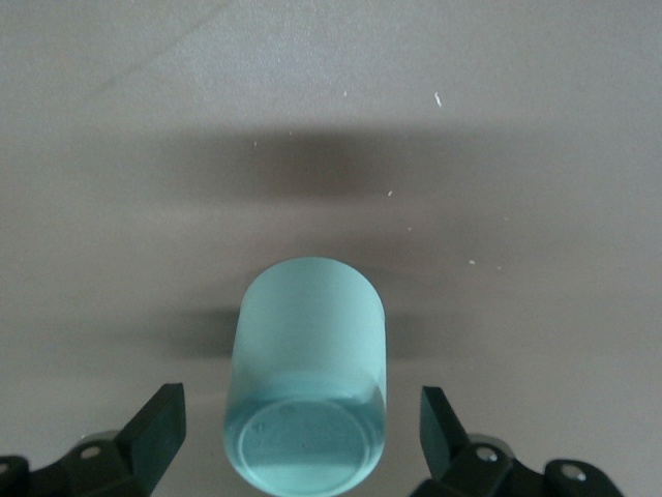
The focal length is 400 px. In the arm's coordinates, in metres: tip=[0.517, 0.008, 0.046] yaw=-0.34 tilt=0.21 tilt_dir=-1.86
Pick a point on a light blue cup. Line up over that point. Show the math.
Light blue cup: pixel (306, 409)
Spot straight below the gripper: (307, 395)
Gap right in the image ≈ 0.002 m
Gap up in the image ≈ 0.021 m (measured in the arm's xy plane; from this camera angle, the point appears below the landing spot)
Image right, in the arm's axes = (cos(yaw), sin(yaw)) = (cos(-0.34), sin(-0.34)) = (0.943, -0.333)
Image up, in the arm's axes = (-sin(yaw), cos(yaw)) = (0.333, 0.943)
Move = gap right × image right + gap up × image up = 0.002 × (0.943, -0.333) + 0.021 × (0.333, 0.943) = (0.009, 0.019) m
Target = tip + move = (0.517, 0.008) + (0.009, 0.019) = (0.526, 0.027) m
Length of the move = √(0.009² + 0.019²) = 0.021 m
Lined up to begin with (within 0.02 m)? 0.021 ≥ 0.02, so no
